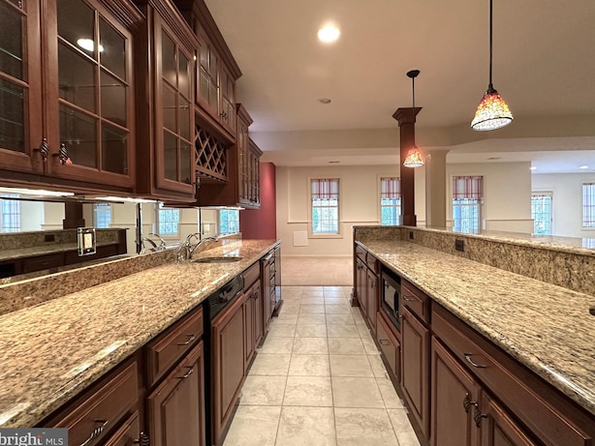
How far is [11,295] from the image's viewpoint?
40.1 inches

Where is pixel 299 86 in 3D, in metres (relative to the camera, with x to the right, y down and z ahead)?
(0.03, -1.54, 3.09)

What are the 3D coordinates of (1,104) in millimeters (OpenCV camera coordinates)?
(-892, -360, 847)

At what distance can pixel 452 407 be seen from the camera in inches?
42.0

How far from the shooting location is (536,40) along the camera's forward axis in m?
2.26

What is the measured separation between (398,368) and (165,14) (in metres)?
2.45

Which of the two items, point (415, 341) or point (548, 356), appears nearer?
point (548, 356)

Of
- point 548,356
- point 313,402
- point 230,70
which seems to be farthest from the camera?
point 230,70

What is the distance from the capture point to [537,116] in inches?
162

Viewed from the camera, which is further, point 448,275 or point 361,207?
point 361,207

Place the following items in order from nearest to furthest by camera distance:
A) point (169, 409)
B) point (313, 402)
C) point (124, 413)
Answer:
1. point (124, 413)
2. point (169, 409)
3. point (313, 402)

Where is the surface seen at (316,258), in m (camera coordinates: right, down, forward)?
(0.54, 1.01, 7.80)

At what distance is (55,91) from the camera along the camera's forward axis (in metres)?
0.94

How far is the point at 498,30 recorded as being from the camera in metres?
2.14

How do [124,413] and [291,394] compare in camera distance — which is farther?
[291,394]

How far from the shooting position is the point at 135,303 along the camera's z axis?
111 centimetres

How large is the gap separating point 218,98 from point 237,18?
1.90ft

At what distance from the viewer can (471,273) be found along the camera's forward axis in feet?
5.10

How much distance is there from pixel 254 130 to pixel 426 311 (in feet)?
13.5

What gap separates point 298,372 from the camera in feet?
7.09

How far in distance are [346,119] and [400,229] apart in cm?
184

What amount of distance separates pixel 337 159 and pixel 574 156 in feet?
18.0

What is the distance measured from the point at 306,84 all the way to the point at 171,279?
251 cm
